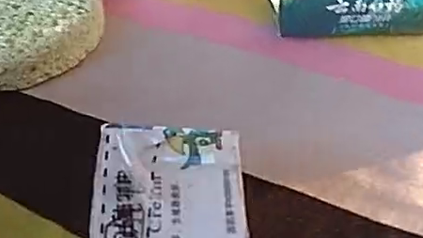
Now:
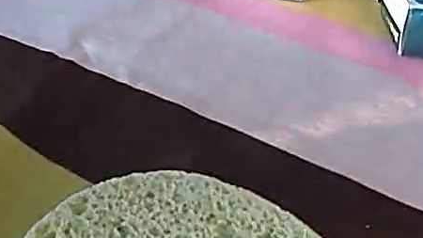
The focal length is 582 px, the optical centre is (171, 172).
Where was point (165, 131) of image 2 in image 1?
[38, 127]
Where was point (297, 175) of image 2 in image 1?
hidden
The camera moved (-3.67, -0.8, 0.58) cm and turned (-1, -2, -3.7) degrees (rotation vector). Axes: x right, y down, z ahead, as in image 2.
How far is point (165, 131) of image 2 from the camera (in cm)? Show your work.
Match in image 1: (38, 127)
Lens distortion: small
With the camera's turn undone = (38, 127) rotated by (1, 2, 3.7) degrees = (62, 109)
Shift in x = 62 - 165 = -103 px
Pixels from centre = 62 - 171 = -109 px
Depth = (focal length * move right - pixels from centre * move ahead) / shift = (582 * (-3.67) - (-109) * 0.58) / (-103) = (-2135.94 - (-63.22)) / (-103) = -2072.72 / (-103) = 20.1 cm
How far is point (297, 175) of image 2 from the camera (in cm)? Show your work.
Match in image 1: hidden, so can't triangulate
Depth by eye ≈ 18.2 cm
